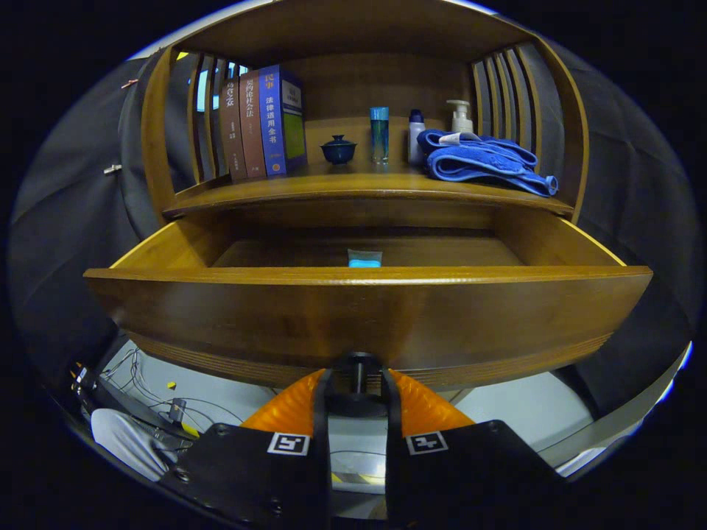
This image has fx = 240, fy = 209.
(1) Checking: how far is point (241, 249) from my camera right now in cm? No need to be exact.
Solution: About 37 centimetres.
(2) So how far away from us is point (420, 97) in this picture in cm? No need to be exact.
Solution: Point (420, 97) sits about 41 centimetres away.
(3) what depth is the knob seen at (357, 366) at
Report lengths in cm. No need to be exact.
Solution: I'd estimate 12 centimetres.
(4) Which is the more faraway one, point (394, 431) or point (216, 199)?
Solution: Probably point (216, 199).
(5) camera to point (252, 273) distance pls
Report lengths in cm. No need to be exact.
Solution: I'd estimate 12 centimetres.
